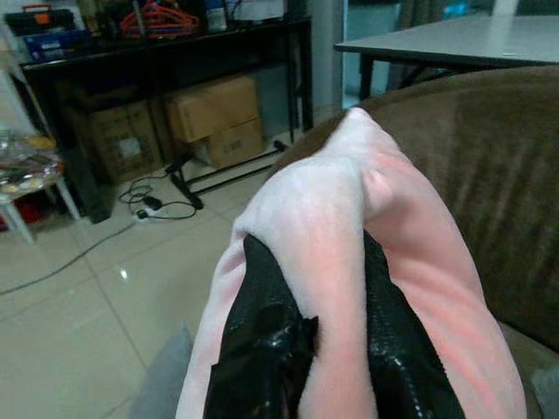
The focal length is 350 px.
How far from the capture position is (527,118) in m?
0.529

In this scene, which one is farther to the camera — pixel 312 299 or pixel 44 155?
pixel 44 155

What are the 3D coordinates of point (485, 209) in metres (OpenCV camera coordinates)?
(0.317, 0.005, 0.556)

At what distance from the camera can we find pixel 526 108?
53.3 cm

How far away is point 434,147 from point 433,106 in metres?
0.072

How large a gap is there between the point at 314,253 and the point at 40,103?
1.611 meters

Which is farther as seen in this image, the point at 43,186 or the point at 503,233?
the point at 43,186

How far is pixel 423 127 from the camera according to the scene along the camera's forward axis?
1.942 ft

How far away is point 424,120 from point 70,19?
5.799 feet

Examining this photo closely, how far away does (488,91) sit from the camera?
570 millimetres

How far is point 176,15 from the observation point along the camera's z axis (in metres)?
1.355

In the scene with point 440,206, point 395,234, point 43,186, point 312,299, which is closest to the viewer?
point 312,299

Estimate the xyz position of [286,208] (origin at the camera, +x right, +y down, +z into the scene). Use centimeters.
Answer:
(0.1, 0.0, 7.1)

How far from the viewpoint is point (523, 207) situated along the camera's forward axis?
524 mm

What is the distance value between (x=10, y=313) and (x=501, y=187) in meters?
1.457

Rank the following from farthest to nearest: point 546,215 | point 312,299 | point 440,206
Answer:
point 546,215, point 440,206, point 312,299

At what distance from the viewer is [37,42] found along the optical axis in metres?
1.525

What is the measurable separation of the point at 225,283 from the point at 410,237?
0.065m

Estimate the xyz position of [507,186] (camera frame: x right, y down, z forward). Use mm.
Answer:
(339, -31, 535)

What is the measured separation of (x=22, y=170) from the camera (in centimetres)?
138.5

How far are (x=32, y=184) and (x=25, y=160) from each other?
3.84 inches

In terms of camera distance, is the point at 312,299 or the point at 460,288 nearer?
the point at 312,299

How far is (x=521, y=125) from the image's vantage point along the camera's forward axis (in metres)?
0.532
